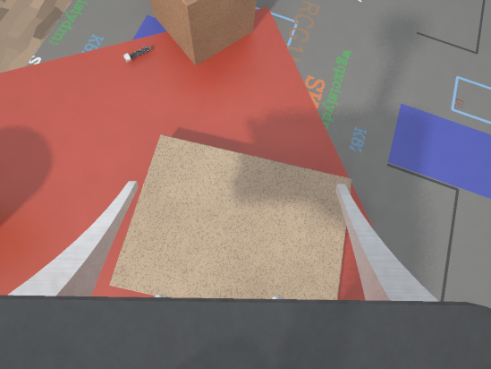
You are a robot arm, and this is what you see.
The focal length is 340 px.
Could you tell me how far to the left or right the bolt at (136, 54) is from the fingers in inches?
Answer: left 4.7
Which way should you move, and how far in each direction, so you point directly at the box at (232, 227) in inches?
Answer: left 0.4, down 3.7
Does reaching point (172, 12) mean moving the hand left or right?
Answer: left
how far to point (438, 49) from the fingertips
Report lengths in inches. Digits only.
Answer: 13.9
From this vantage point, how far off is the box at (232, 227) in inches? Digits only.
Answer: 11.6
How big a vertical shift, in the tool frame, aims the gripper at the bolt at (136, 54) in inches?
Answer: up 0.6
